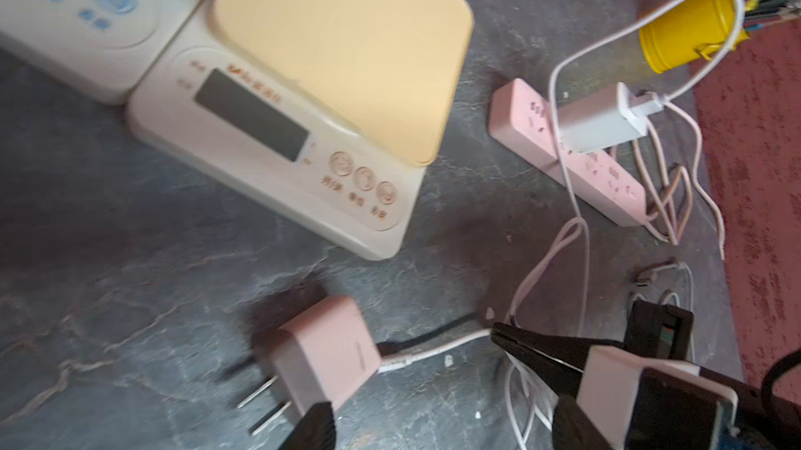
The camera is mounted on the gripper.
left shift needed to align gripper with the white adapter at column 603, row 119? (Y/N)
N
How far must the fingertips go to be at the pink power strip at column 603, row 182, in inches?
12.6 in
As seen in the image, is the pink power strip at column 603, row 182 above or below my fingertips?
above
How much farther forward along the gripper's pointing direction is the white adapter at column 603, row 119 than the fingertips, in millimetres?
225 mm
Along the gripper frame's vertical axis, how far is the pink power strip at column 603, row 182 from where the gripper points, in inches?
down: 2.4 in
